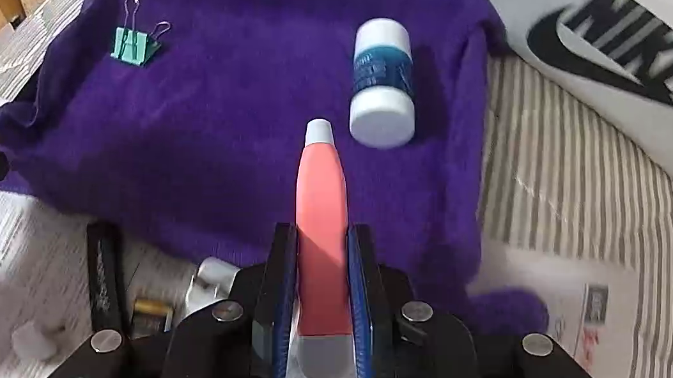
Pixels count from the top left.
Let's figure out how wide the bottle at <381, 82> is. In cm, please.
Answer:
3.3 centimeters
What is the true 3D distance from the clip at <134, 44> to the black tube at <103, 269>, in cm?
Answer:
18.0 centimeters
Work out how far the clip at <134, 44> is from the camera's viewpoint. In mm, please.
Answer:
286 millimeters
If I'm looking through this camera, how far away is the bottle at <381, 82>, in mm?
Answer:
210 millimeters
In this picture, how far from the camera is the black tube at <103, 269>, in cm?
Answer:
18.9 centimeters
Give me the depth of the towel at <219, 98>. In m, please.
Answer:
0.261 meters
